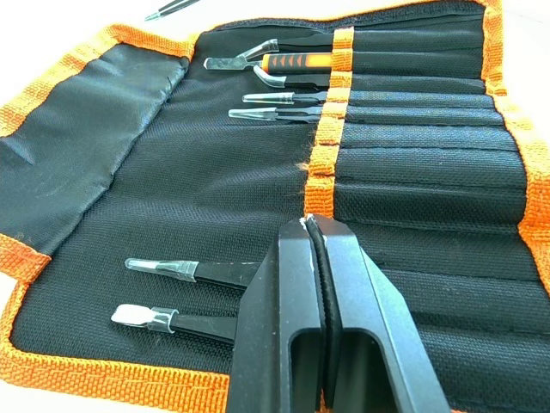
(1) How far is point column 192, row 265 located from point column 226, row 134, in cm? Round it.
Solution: 6cm
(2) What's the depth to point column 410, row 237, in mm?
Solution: 104mm
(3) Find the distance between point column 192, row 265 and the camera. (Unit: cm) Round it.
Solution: 10cm
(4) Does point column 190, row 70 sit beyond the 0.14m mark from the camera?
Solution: yep
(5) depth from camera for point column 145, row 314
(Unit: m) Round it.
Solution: 0.10m
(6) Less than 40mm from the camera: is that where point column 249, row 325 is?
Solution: nope
